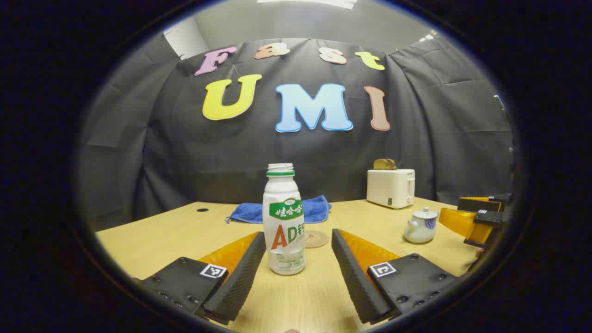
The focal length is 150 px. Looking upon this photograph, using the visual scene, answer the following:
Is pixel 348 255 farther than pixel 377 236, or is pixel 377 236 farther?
pixel 377 236

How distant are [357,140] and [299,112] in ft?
1.127

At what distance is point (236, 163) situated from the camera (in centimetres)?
68.9

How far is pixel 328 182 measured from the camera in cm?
73.8

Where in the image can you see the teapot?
(420,225)

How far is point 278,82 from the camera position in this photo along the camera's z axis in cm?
68.1

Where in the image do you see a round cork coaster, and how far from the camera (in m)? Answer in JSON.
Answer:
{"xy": [317, 239], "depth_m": 0.332}

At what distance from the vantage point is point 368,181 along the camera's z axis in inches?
27.47

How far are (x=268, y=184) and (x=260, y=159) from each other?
0.527 meters

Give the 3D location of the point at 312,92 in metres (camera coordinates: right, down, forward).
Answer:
(0.071, -0.469, 0.703)

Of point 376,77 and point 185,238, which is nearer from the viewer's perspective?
point 185,238

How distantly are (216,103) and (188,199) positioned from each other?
2.070 ft

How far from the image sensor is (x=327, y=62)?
69.8 centimetres

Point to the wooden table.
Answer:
(152, 236)

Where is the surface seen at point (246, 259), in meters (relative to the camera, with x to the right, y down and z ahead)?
(-0.041, 0.080, 0.092)

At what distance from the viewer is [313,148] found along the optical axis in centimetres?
71.9

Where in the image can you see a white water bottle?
(284, 219)

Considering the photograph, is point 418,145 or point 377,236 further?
point 418,145

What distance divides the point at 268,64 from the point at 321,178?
2.679 feet

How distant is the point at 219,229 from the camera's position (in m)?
0.385

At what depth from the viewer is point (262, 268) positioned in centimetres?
21.1
